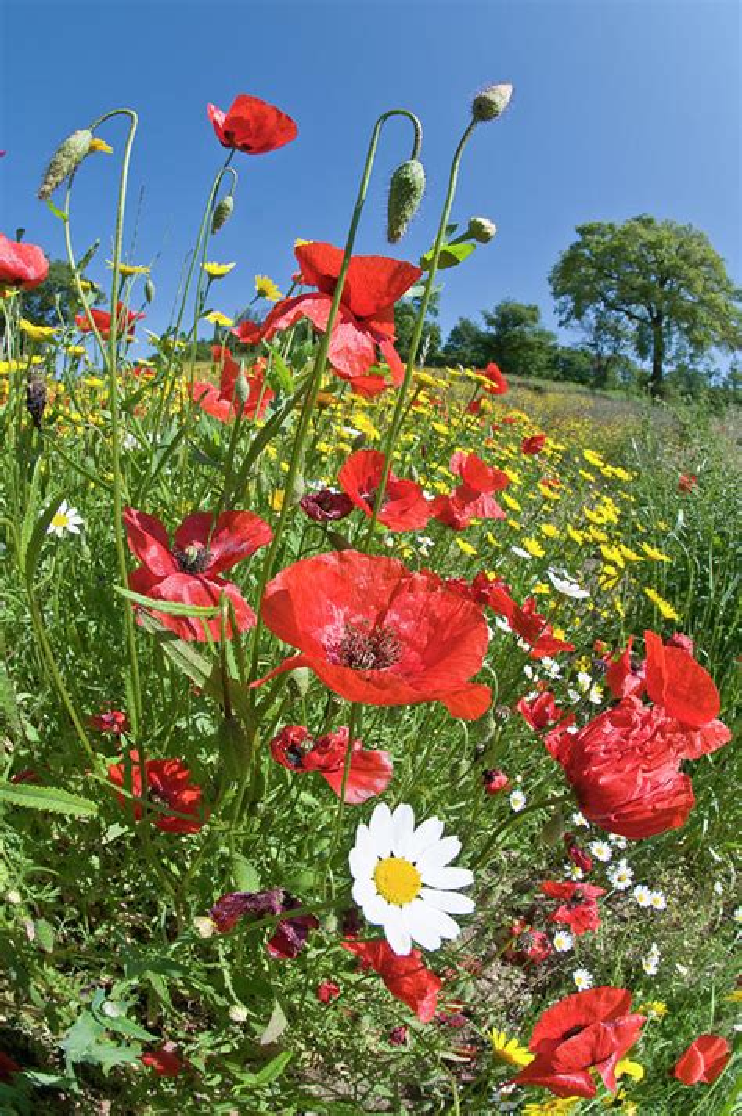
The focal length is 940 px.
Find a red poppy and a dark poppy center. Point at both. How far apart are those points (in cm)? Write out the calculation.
Red poppy: pixel (379, 631), depth ≈ 28.9 cm
Dark poppy center: pixel (365, 647), depth ≈ 28.6 cm
Offset in the image plane ≈ 0.6 cm
Depth offset = 28.9 - 28.6 = 0.3 cm
Distance = sqrt(offset in the image plane^2 + depth offset^2) = sqrt(0.6^2 + 0.3^2) = 0.7 cm
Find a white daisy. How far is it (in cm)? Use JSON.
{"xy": [409, 878], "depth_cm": 27.7}
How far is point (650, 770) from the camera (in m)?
0.296
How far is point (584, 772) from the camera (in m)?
0.302
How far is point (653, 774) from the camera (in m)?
0.295
